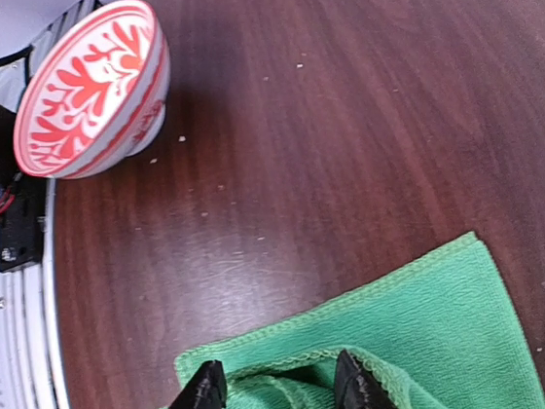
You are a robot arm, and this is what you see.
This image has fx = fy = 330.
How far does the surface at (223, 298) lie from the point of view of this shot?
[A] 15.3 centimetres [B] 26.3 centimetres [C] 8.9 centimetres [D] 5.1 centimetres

A

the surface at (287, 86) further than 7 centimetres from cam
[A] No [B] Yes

B

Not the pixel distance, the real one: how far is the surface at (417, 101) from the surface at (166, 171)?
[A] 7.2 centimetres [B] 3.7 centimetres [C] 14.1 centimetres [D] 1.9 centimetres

C

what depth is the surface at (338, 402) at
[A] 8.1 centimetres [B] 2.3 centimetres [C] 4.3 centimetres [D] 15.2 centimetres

A

